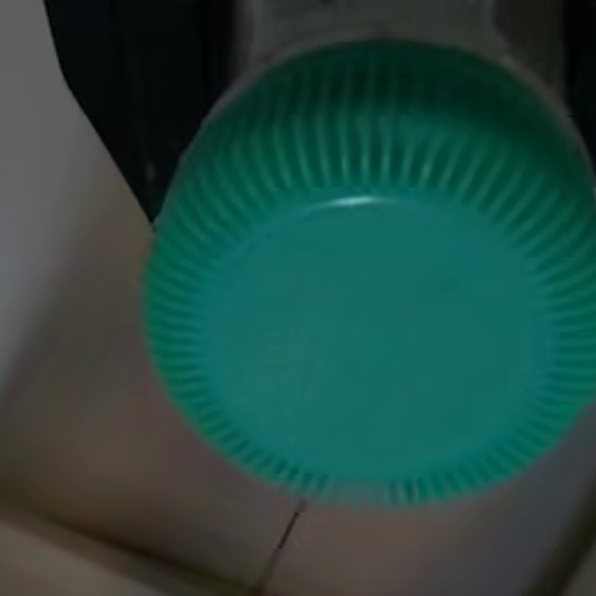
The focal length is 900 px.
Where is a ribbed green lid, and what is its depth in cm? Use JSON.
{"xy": [380, 305], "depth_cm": 6.3}
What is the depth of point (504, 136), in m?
0.060
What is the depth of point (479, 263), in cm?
6.1
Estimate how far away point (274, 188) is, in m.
0.060
